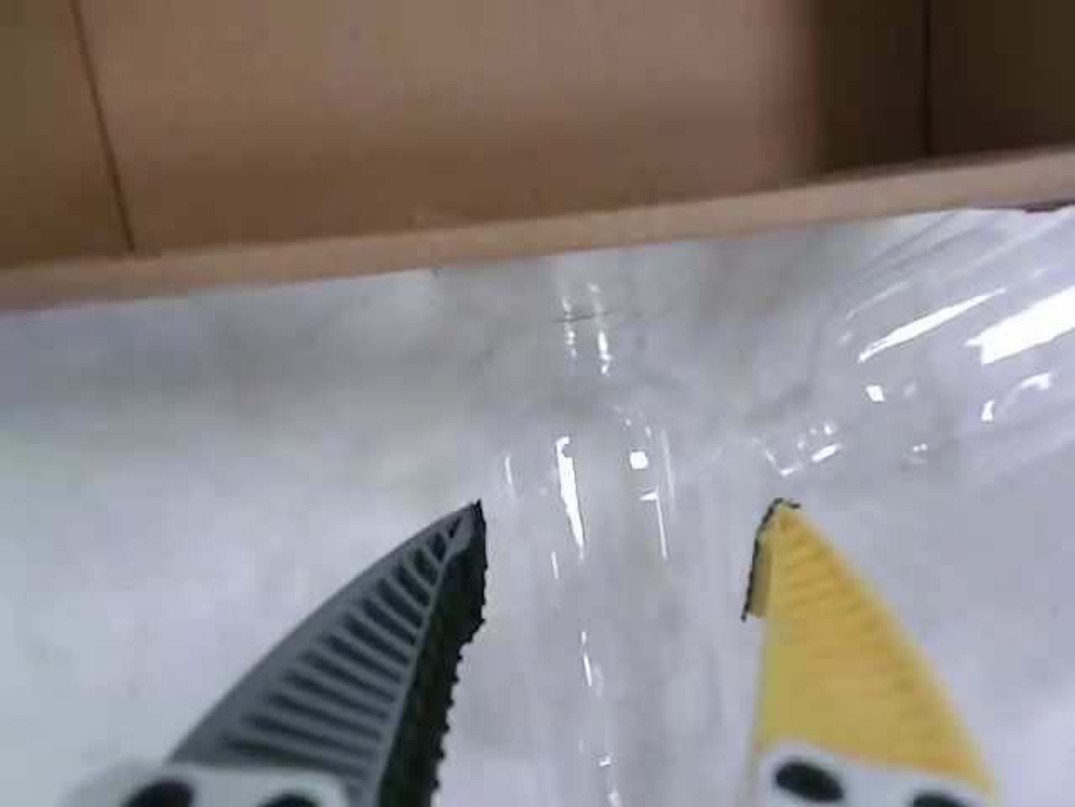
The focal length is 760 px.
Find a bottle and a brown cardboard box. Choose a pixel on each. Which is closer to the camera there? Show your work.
Bottle: at (602, 562), depth ≈ 16.3 cm
Brown cardboard box: at (192, 143), depth ≈ 14.0 cm
Depths: 14.0 < 16.3
Closer: brown cardboard box
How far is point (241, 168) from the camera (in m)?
0.140
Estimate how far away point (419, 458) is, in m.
0.156
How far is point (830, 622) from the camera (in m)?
0.101
